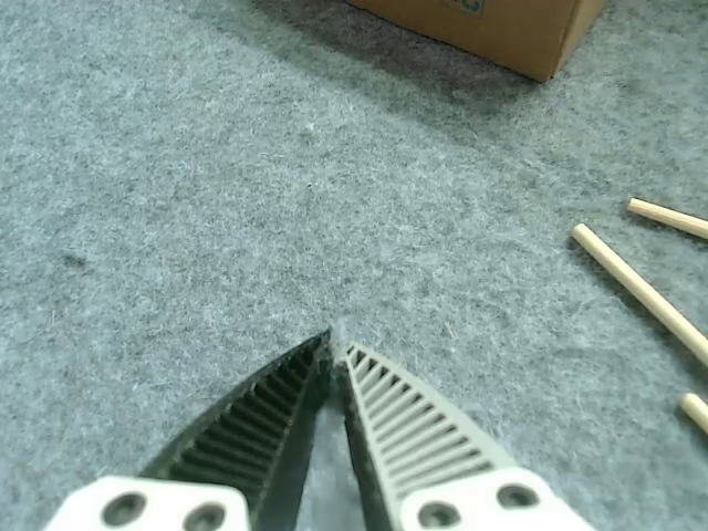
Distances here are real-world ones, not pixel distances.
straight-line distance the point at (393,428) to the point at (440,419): 10 millimetres
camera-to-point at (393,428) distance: 97 millimetres
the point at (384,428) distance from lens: 98 millimetres
